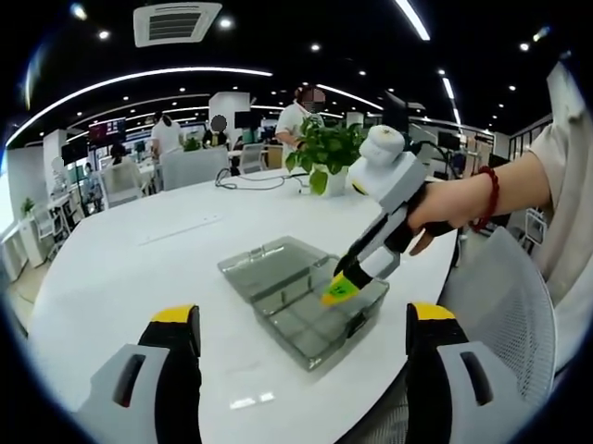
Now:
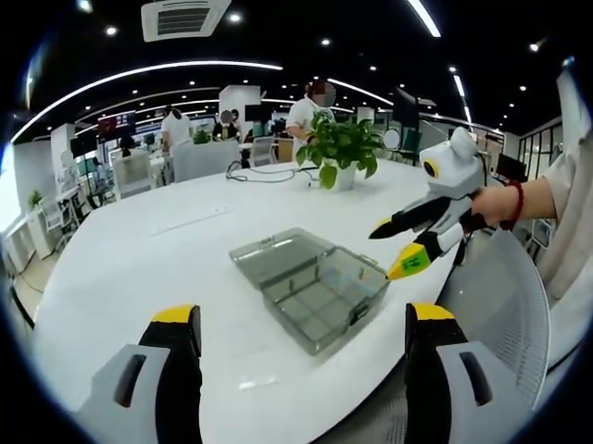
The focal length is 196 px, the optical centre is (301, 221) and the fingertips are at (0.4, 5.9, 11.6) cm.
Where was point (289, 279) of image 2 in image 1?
[281, 291]
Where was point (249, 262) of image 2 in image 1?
[239, 273]
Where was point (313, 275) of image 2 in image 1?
[306, 286]
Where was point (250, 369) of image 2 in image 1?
[243, 387]
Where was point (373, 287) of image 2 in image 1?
[370, 296]
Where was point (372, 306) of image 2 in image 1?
[370, 317]
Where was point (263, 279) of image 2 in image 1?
[254, 293]
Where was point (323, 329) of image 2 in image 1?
[318, 343]
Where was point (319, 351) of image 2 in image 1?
[314, 367]
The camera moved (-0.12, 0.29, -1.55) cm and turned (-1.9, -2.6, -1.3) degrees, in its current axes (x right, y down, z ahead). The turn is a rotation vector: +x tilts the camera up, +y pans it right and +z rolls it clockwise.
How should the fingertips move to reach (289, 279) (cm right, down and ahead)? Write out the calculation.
Same point in image 1: (281, 291)
Lens distortion: small
Corrected for the turn = (281, 291) rotated by (1.9, 2.6, 1.3) degrees = (289, 283)
Disparity in y = 283 − 279 = 4 px, too small to triangulate
Estimated depth ≈ 28.5 cm
Right of the camera ≈ -1.8 cm
Down from the camera ≈ 8.8 cm
Offset = (right, down, depth) − fingertips = (-1.8, 8.8, 28.5) − (0.4, 5.9, 11.6) = (-2.2, 2.9, 16.9) cm
Would closing now pinch that exact spot? no
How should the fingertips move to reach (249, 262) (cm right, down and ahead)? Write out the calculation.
Same point in image 1: (239, 273)
Lens distortion: small
Corrected for the turn = (239, 273) rotated by (1.9, 2.6, 1.3) degrees = (248, 264)
Disparity in y = 264 − 262 = 2 px, too small to triangulate
Estimated depth ≈ 32.2 cm
Right of the camera ≈ -8.8 cm
Down from the camera ≈ 7.0 cm
Offset = (right, down, depth) − fingertips = (-8.8, 7.0, 32.2) − (0.4, 5.9, 11.6) = (-9.2, 1.1, 20.6) cm
Would closing now pinch that exact spot? no
